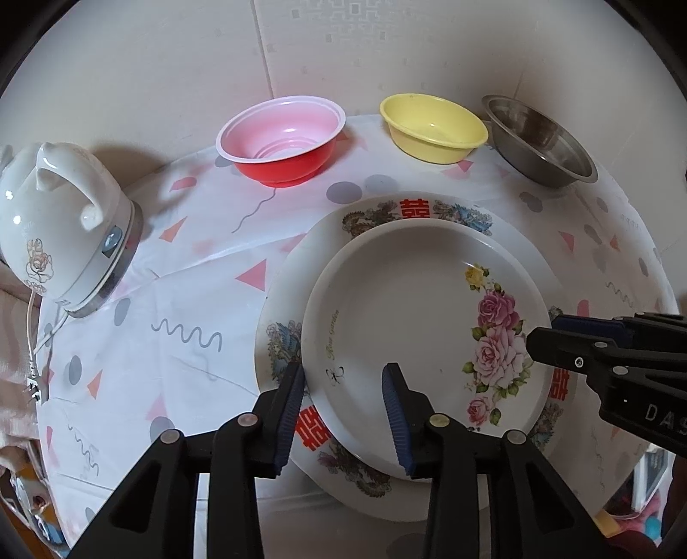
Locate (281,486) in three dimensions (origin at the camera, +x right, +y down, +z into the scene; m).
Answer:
(-0.038, 0.119, 0.133)

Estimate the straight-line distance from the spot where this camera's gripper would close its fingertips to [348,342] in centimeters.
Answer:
2.1

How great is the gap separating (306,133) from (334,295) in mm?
197

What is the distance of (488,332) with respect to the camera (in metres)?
0.153

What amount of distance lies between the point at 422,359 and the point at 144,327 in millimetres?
217

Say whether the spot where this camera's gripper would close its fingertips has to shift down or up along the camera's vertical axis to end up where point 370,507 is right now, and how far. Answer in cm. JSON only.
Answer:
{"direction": "down", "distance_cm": 6.8}

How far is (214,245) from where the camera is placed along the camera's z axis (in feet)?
0.666

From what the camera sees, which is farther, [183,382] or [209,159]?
[209,159]

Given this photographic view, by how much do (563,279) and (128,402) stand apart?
401mm

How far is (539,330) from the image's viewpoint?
0.113m

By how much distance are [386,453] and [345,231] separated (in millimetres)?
129

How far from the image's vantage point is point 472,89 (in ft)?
0.851

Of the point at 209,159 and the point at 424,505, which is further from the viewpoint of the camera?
the point at 209,159

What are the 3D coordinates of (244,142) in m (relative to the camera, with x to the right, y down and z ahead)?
(-0.097, -0.155, 0.219)

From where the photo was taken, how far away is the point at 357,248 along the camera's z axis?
152 mm

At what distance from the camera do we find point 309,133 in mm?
238

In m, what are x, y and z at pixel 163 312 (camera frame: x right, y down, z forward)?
(-0.145, 0.012, 0.180)

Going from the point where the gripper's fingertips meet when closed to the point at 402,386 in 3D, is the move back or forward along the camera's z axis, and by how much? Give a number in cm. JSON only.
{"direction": "back", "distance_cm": 3.7}

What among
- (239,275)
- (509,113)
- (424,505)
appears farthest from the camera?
(509,113)

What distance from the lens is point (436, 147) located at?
0.683 ft

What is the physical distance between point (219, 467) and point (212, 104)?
1.090 ft

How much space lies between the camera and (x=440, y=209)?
16.8 centimetres

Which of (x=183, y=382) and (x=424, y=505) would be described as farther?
(x=183, y=382)

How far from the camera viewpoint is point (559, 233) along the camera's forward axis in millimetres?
204

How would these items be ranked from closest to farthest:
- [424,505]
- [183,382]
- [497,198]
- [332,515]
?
[424,505] → [332,515] → [183,382] → [497,198]

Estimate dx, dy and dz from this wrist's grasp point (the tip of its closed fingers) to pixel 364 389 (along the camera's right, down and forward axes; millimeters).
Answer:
(13, 16, 9)

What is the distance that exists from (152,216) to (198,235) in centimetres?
8.7
